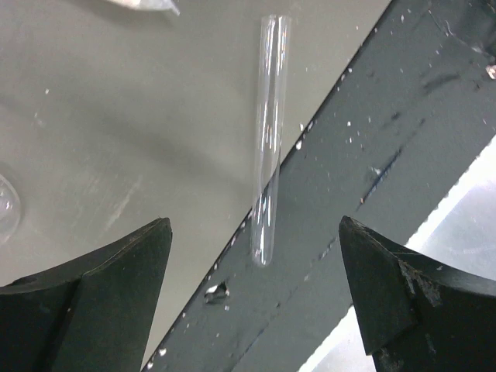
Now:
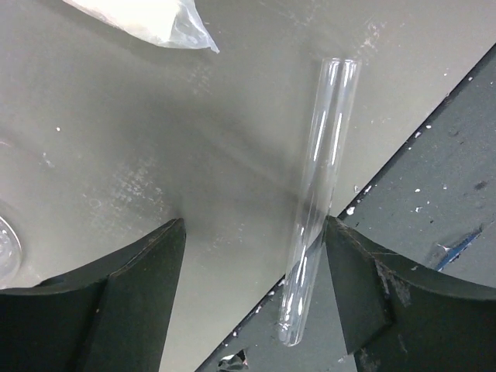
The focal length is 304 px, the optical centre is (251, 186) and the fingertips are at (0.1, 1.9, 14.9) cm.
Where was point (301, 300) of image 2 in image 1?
[267, 229]
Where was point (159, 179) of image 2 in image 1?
[138, 131]
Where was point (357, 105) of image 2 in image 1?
[293, 56]
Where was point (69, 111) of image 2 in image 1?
[55, 74]
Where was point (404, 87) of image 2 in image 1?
[328, 40]
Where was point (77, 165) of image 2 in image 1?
[66, 123]
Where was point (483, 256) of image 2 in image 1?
[405, 173]
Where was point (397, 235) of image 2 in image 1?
[338, 164]
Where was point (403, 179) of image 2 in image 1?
[336, 115]
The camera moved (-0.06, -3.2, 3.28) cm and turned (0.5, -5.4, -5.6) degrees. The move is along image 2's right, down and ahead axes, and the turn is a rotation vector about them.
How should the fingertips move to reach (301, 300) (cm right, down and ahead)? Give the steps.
In image 1: (267, 229)
Lens distortion: small
Corrected for the turn = (267, 229) rotated by (-0.5, 5.4, 5.6) degrees = (291, 235)
Disparity in y = 235 - 300 = -65 px
Pixels from centre = 235 - 186 = 49 px
Depth = (focal length · move down - pixels from centre · move ahead) / disparity = (304 · (-3.2) - 49 · 3.28) / (-65) = (-972.8 - 160.72) / (-65) = -1133.52 / (-65) = 17.4 cm
Right of the camera = (x - centre x) · depth / focal length = (301 - 251) · 17.4 / 304 = 2.9 cm
Down from the camera = (y - centre y) · depth / focal length = (300 - 186) · 17.4 / 304 = 6.5 cm
From the fingertips = (right, down, depth) - fingertips = (2.9, 6.5, 17.4) - (0.1, 1.9, 14.9) = (2.8, 4.6, 2.5) cm
Between the fingers? no
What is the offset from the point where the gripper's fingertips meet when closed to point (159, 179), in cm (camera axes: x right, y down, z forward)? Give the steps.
In image 1: (138, 131)
Lens distortion: small
Corrected for the turn = (138, 131) rotated by (-0.5, 5.4, 5.6) degrees = (175, 126)
Disparity in y = 126 - 179 = -53 px
Pixels from centre = 126 - 186 = -60 px
Depth = (focal length · move down - pixels from centre · move ahead) / disparity = (304 · (-3.2) - (-60) · 3.28) / (-53) = (-972.8 - (-196.8)) / (-53) = -776 / (-53) = 14.6 cm
Right of the camera = (x - centre x) · depth / focal length = (159 - 251) · 14.6 / 304 = -4.4 cm
Down from the camera = (y - centre y) · depth / focal length = (179 - 186) · 14.6 / 304 = -0.3 cm
From the fingertips = (right, down, depth) - fingertips = (-4.4, -0.3, 14.6) - (0.1, 1.9, 14.9) = (-4.5, -2.2, -0.3) cm
Between the fingers? maybe
